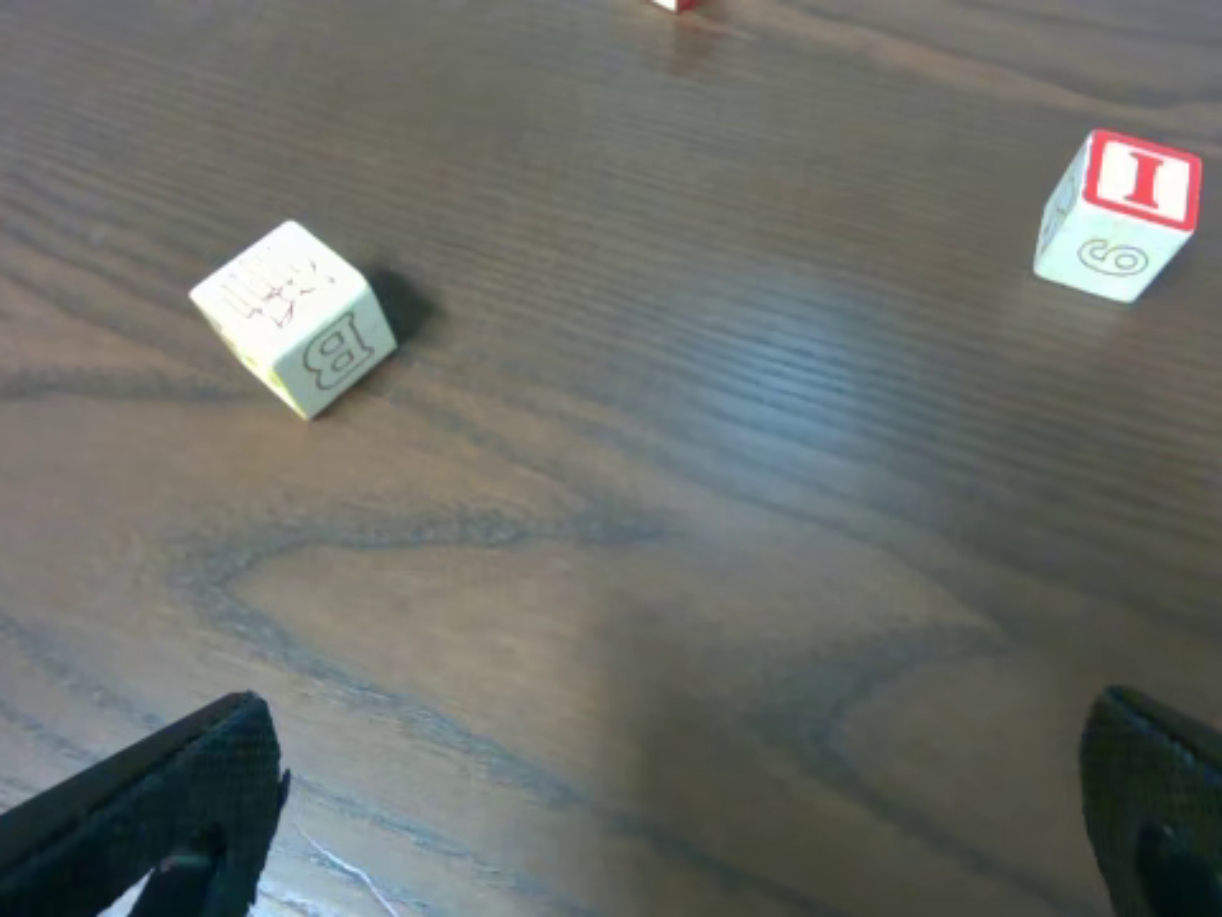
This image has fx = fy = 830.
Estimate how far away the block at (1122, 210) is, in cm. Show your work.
Real span ≈ 4.1 cm
Opposite edges: (1100, 293), (1141, 141)
Apparent span = √((1141 - 1100)² + (293 - 141)²) = 157 px
Distance = focal length × real span / apparent span = 830 × 4.1 / 157 = 21.7 cm
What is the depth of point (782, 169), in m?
0.253
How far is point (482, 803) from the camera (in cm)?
17.1
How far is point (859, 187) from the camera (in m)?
0.251
